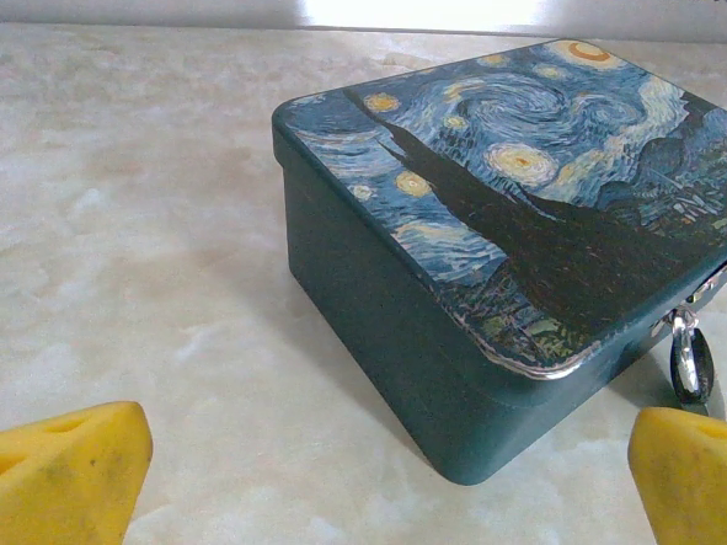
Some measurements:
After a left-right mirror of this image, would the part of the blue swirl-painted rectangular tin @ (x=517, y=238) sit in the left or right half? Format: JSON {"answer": "left"}
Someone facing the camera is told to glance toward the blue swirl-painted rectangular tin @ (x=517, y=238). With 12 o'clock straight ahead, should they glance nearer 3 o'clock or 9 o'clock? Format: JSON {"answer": "9 o'clock"}
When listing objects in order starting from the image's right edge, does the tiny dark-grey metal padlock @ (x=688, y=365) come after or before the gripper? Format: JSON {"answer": "before"}
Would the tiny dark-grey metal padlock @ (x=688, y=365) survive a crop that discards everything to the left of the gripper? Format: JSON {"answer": "yes"}
